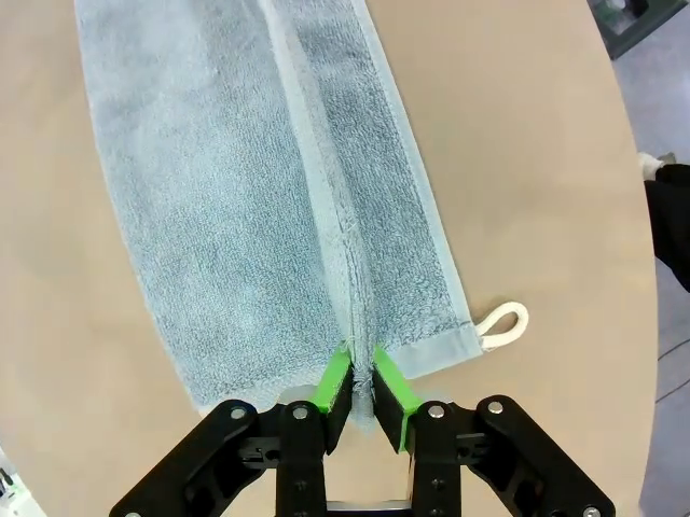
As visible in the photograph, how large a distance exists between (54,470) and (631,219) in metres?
0.491

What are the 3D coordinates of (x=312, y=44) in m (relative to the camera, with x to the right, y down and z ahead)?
(-0.017, -0.112, 0.178)

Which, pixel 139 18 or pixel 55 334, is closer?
pixel 139 18

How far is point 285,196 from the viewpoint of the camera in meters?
0.193

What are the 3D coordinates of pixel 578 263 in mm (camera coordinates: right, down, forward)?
(129, 0, 190)

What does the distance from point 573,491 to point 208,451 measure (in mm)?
87

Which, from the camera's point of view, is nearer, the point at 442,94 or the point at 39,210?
the point at 442,94

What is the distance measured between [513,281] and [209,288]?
6.44 inches

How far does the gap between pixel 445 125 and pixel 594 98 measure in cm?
9.2

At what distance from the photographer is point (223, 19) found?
177 mm

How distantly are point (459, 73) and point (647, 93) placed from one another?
127.1 cm

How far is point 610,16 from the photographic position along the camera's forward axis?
81.8 centimetres

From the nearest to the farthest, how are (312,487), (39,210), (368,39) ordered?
1. (312,487)
2. (368,39)
3. (39,210)

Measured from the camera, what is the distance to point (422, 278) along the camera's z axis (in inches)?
7.72

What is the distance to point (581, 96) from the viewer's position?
174mm

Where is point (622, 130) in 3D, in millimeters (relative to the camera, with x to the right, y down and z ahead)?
(159, -76, 175)

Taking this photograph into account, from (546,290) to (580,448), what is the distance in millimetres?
124

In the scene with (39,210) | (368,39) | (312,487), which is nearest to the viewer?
(312,487)

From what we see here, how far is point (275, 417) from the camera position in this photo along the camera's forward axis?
0.336 ft

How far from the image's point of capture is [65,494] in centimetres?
25.7

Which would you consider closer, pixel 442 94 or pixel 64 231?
pixel 442 94

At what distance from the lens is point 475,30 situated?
17.2cm

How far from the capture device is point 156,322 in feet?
0.693
